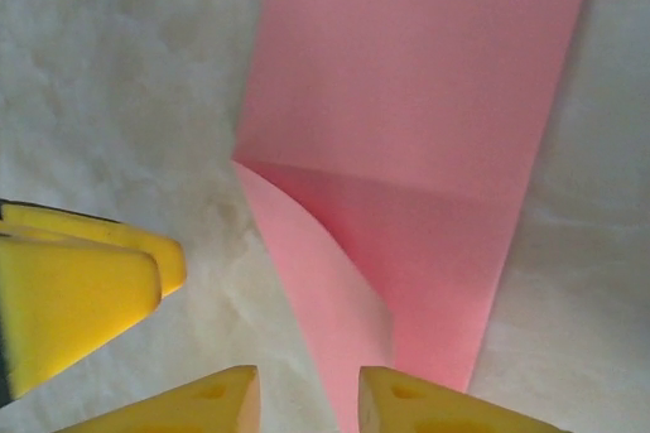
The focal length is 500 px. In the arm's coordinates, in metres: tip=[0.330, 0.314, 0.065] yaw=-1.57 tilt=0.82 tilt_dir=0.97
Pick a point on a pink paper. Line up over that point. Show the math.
Pink paper: at (420, 14)
Spot straight below the gripper: (437, 332)
Error right in the image ≈ -0.003 m
Error up in the image ≈ 0.084 m
Image right, in the arm's axes = (cos(yaw), sin(yaw)) = (cos(-1.57), sin(-1.57)) = (0.001, -1.000)
Image up, in the arm's axes = (-sin(yaw), cos(yaw)) = (1.000, 0.001)
Move = error right × image right + error up × image up = -0.003 × (0.001, -1.000) + 0.084 × (1.000, 0.001) = (0.084, 0.003) m
Goal = tip + move = (0.330, 0.314) + (0.084, 0.003) = (0.414, 0.317) m
Distance to move = √(0.084² + 0.003²) = 0.084 m
Lined up to begin with (within 0.02 m)? 0.084 ≥ 0.02, so no
